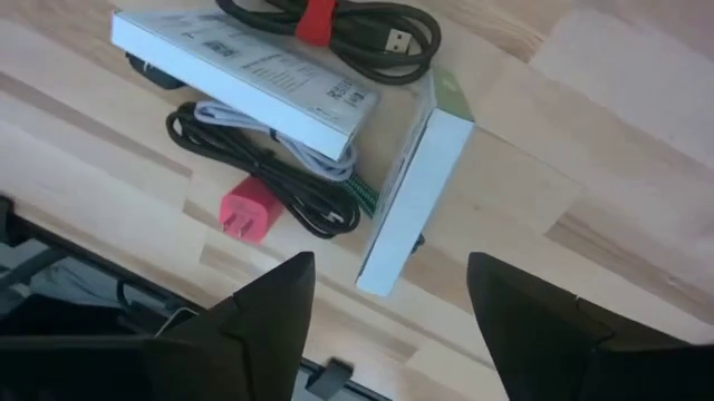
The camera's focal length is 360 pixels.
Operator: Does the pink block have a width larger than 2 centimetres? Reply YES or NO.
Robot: YES.
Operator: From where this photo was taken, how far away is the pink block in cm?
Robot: 24.9 centimetres.
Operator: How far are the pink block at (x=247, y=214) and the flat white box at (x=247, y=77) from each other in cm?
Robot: 11.2 centimetres.
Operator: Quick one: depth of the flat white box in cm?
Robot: 16.2 centimetres.
